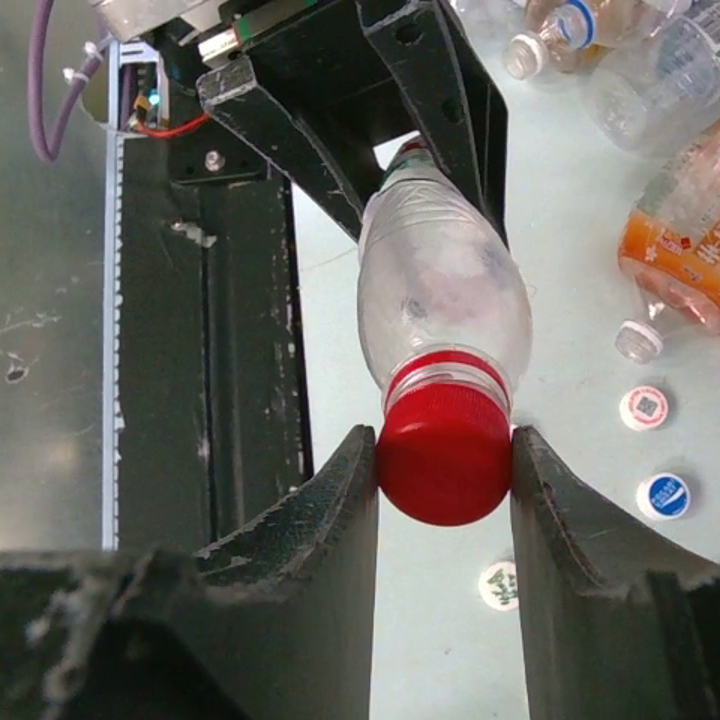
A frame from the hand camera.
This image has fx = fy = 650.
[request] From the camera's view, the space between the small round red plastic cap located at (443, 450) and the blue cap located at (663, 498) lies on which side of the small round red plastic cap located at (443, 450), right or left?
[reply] right
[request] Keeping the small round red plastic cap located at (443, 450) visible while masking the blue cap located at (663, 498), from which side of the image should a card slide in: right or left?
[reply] right
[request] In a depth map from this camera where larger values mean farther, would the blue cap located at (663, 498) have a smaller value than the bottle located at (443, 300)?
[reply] no
